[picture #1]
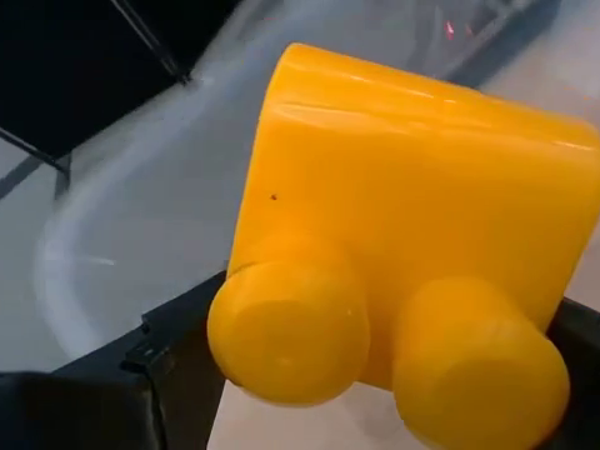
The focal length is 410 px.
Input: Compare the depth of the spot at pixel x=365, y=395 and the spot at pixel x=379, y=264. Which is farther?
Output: The spot at pixel x=365, y=395.
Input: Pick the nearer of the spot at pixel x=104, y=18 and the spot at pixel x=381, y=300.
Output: The spot at pixel x=381, y=300.
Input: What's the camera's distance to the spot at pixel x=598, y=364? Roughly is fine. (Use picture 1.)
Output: 6 centimeters.
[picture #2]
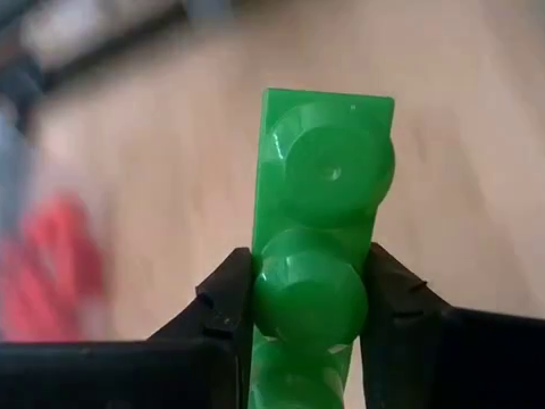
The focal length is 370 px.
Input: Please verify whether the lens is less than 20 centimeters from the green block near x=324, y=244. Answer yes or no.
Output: Yes.
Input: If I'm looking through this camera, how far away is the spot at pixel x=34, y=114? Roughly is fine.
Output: 50 centimeters.
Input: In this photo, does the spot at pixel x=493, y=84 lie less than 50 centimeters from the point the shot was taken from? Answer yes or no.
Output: Yes.
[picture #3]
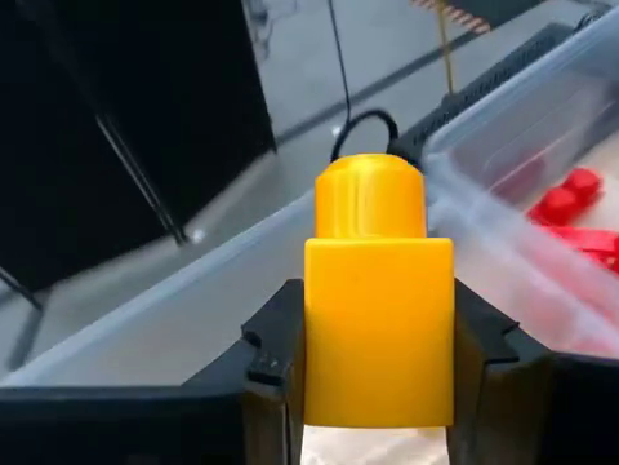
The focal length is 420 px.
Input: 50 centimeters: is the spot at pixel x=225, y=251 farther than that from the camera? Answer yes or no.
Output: No.
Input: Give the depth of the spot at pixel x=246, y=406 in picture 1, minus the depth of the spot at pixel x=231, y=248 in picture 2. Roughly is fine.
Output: -5 centimeters.
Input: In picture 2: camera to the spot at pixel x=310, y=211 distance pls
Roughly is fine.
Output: 9 centimeters.
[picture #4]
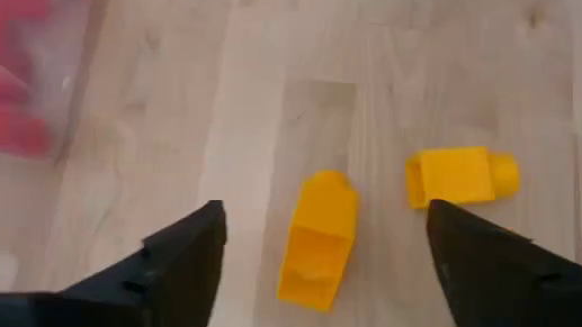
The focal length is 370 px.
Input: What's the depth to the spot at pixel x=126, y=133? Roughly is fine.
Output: 25 centimeters.
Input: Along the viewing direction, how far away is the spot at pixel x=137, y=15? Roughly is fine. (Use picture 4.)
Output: 26 centimeters.
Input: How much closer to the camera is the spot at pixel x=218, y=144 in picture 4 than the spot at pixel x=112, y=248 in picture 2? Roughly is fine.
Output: 12 centimeters.
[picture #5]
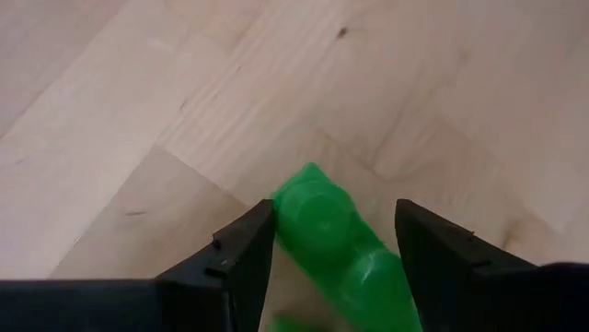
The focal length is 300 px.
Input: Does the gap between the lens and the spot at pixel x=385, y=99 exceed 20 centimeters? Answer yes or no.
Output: No.
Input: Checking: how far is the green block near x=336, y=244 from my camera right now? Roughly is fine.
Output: 10 centimeters.
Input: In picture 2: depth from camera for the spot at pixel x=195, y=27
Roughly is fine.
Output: 42 centimeters.
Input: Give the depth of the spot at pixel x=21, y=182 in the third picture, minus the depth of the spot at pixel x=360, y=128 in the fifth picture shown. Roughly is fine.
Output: 98 centimeters.
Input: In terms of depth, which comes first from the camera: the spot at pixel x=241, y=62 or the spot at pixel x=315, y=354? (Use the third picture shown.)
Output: The spot at pixel x=315, y=354.
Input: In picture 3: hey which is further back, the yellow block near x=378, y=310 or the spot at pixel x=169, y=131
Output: The spot at pixel x=169, y=131.
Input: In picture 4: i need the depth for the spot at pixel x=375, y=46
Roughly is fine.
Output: 25 centimeters.
